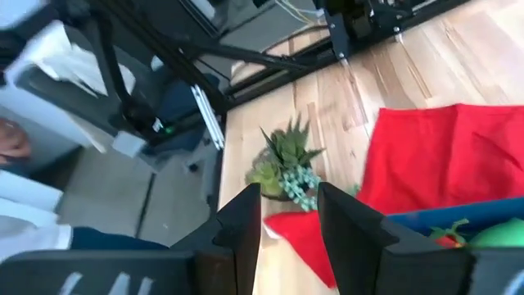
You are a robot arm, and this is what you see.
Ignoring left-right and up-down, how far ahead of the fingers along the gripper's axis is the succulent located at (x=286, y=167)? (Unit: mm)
259

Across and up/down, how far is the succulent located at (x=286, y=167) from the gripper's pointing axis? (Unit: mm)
16 right; 108 down

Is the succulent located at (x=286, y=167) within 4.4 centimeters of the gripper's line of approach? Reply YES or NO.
NO

